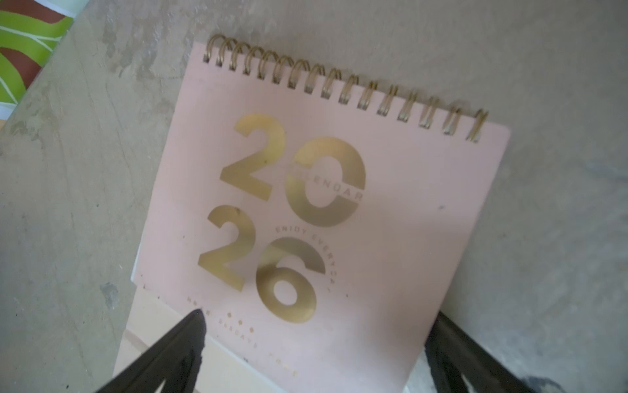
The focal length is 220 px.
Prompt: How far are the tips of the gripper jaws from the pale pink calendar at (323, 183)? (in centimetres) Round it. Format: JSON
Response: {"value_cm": 6}

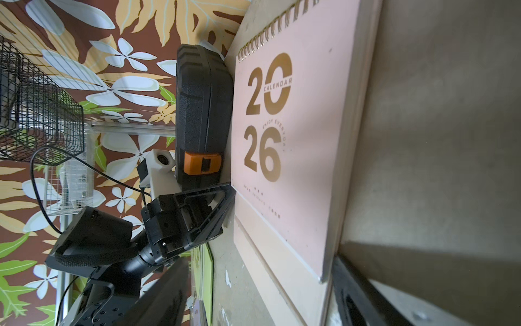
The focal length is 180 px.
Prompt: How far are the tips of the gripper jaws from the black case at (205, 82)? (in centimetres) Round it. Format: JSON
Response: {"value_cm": 20}

